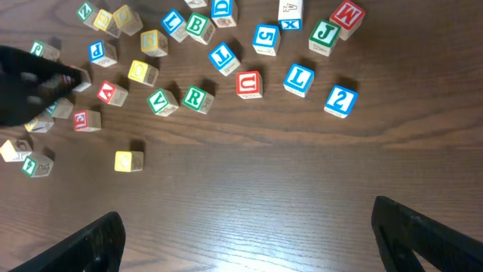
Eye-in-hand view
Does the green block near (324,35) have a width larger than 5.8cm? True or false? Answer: false
